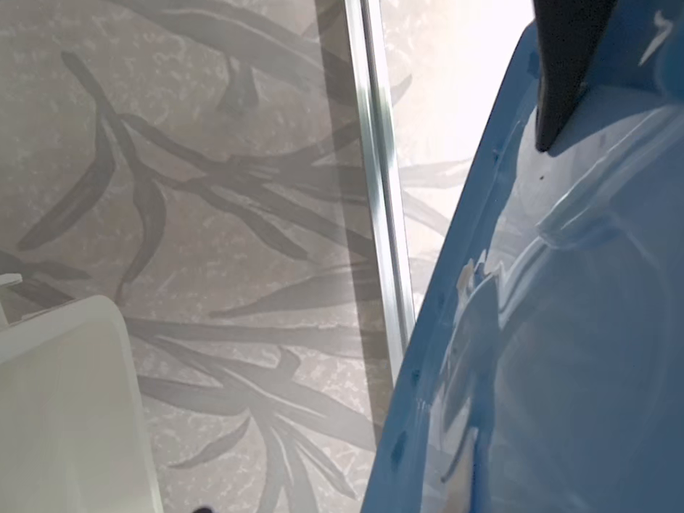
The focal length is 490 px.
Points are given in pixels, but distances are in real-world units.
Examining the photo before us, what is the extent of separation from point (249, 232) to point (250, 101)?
0.12 metres

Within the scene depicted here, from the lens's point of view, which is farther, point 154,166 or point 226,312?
point 226,312

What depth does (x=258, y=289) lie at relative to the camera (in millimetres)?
496

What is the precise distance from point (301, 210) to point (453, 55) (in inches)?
7.77

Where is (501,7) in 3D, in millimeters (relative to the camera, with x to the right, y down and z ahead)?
(147, -213, 437)

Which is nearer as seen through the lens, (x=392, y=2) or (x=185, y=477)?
(x=392, y=2)

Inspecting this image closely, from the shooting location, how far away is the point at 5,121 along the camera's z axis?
452 mm

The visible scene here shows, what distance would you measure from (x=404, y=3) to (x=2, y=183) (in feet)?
1.29

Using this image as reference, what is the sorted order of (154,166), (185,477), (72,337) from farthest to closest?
(185,477) → (154,166) → (72,337)

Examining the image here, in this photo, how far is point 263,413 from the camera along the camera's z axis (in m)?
0.53

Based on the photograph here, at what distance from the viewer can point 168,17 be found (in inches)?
17.21

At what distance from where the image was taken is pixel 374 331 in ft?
1.66

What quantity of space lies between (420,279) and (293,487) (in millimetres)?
257

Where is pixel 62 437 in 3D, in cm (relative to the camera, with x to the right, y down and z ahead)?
(-19.7, 12.0, 36.2)

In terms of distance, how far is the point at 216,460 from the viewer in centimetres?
53.5

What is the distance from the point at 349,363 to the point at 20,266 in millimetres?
326

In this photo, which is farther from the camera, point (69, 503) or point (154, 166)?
point (154, 166)

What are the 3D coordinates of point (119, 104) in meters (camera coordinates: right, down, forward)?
(-0.199, -0.128, 0.453)

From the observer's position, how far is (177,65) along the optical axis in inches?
17.58

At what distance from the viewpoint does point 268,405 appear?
523 mm

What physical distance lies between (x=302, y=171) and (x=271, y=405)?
23.1cm

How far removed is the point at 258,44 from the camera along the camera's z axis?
0.44 meters

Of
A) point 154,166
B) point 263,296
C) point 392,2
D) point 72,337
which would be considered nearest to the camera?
point 72,337
